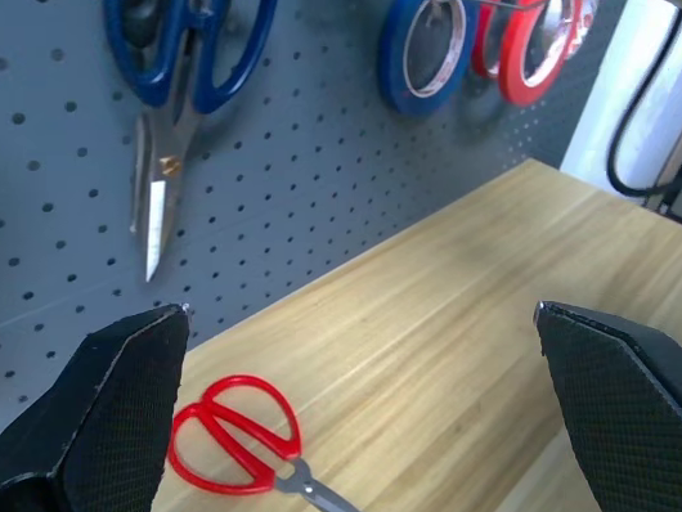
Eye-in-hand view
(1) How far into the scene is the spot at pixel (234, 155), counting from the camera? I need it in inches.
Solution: 12.8 in
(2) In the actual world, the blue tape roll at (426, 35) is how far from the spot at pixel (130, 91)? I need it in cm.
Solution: 23.9 cm
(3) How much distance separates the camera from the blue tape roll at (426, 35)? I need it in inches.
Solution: 15.6 in
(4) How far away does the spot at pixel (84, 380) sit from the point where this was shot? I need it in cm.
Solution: 6.7 cm
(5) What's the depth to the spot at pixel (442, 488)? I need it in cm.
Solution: 32.3 cm
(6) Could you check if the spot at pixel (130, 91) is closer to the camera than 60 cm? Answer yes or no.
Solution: yes
